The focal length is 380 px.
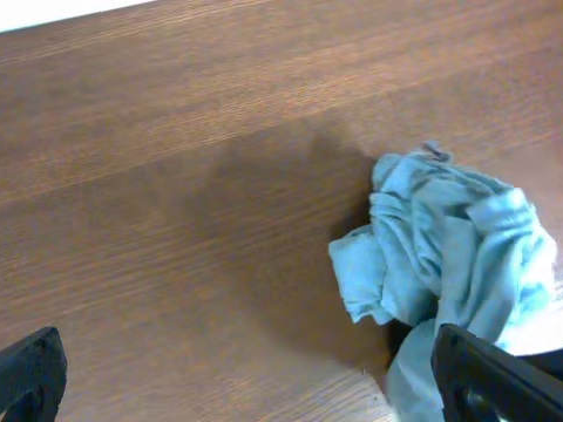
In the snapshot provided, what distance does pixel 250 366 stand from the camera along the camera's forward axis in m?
0.324

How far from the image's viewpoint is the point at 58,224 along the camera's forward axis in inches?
11.85

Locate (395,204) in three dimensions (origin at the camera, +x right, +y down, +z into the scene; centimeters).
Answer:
(9.2, -0.5, 31.8)

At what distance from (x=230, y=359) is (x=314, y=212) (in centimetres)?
14.9

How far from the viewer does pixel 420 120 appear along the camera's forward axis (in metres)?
0.398

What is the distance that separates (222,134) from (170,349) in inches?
7.59

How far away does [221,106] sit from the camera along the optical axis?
348mm

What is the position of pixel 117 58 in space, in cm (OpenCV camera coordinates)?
(-14.7, -13.8, 33.1)

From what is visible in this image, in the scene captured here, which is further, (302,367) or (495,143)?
(495,143)

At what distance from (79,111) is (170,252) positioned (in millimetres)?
146

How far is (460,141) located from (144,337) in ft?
1.179

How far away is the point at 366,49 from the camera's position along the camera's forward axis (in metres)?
0.394

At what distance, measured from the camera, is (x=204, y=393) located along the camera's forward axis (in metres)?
0.312

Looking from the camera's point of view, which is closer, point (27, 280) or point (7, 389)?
point (7, 389)

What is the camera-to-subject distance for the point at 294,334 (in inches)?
13.28

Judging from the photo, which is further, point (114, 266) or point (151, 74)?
point (151, 74)

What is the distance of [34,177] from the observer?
301mm

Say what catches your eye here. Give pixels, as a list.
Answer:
- shirt [443, 253]
